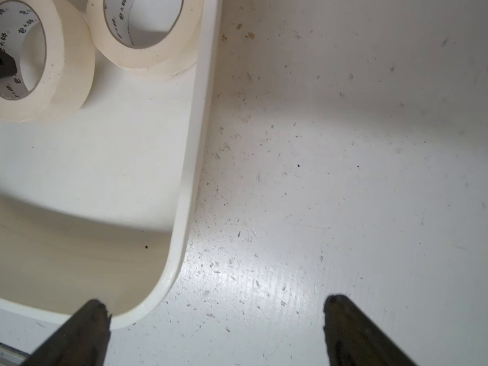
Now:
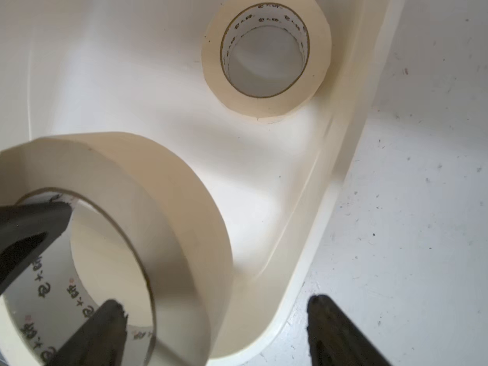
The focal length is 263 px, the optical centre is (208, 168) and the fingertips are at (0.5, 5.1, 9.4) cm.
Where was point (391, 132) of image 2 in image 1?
[296, 54]
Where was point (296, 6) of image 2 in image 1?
out of view
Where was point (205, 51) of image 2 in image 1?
[91, 17]
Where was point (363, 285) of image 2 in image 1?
[298, 221]
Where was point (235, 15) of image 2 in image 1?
out of view
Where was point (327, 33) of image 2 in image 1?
out of view
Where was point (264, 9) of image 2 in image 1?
out of view
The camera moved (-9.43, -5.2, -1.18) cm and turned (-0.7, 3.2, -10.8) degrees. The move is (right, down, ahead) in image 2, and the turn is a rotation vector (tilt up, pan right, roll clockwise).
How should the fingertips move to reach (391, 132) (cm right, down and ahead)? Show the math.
Same point in image 1: (296, 54)
Lens distortion: small
Corrected for the turn = (296, 54) rotated by (0.7, -3.2, 10.8) degrees = (300, 69)
Parallax in x = 300 - 391 = -91 px
Pixels from centre = 300 - 208 = 92 px
Depth = (focal length * move right - pixels from centre * move ahead) / parallax = (263 * (-9.43) - 92 * (-1.18)) / (-91) = (-2480.09 - (-108.56)) / (-91) = -2371.53 / (-91) = 26.1 cm
Right of the camera ≈ 18.3 cm
Down from the camera ≈ -3.3 cm
From the fingertips = (right, down, depth) - fingertips = (18.3, -3.3, 26.1) - (0.5, 5.1, 9.4) = (17.8, -8.4, 16.7) cm
Would the fingertips close on that exact spot? no
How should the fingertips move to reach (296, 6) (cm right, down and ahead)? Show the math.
Same point in image 1: out of view, so can't triangulate
Depth ≈ 23.4 cm
Right of the camera ≈ 7.9 cm
Down from the camera ≈ -13.5 cm
From the fingertips = (right, down, depth) - fingertips = (7.9, -13.5, 23.4) - (0.5, 5.1, 9.4) = (7.4, -18.6, 14.0) cm
Would the fingertips close on that exact spot? no
